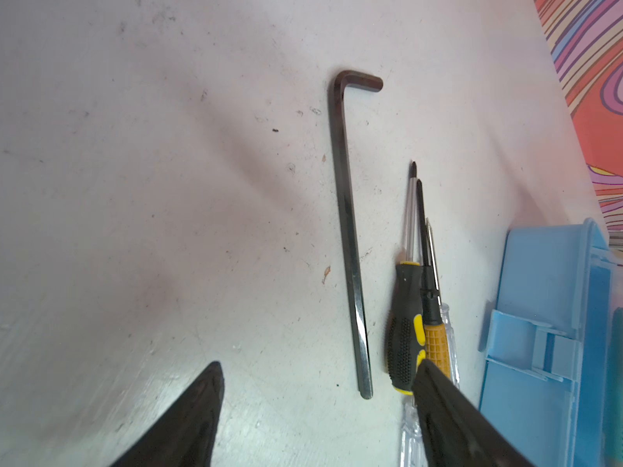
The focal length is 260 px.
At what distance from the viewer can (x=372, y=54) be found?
184mm

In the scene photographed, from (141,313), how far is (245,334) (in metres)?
0.048

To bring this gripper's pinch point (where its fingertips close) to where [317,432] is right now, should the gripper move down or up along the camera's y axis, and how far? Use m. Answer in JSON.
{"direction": "down", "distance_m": 0.065}

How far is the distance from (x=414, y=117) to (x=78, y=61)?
8.17 inches

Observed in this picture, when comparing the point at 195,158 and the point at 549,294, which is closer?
the point at 195,158

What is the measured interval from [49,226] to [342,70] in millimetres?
168

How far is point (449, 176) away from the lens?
24.0cm

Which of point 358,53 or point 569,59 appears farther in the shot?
point 569,59

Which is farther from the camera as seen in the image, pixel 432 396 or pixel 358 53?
pixel 358 53

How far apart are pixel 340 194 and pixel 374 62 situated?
98 millimetres

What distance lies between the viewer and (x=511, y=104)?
0.317 meters

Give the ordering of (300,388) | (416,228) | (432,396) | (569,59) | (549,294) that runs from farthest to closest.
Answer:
(569,59)
(549,294)
(416,228)
(300,388)
(432,396)

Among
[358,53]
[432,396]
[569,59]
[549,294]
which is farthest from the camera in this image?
[569,59]

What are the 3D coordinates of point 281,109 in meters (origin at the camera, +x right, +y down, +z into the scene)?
(-0.017, -0.065, 0.146)

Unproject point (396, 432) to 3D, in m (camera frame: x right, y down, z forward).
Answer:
(0.066, 0.143, 0.201)

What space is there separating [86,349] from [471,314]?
0.980 ft

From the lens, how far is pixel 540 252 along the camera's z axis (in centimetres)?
26.4

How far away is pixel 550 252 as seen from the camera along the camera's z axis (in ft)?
0.845

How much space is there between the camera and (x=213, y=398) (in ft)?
0.285

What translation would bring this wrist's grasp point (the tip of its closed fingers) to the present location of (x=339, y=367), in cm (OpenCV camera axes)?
(1.7, 3.2, 7.6)

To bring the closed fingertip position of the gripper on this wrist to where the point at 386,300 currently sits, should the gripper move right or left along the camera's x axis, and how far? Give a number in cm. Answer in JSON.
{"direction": "right", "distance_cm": 5.4}

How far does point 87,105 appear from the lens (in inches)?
4.03

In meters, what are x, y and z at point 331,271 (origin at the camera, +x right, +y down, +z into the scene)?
(0.013, 0.022, 0.165)

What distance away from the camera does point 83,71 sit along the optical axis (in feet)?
0.333

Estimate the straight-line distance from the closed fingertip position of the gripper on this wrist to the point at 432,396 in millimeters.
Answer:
39

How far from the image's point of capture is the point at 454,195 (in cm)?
24.5

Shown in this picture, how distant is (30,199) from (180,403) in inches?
3.41
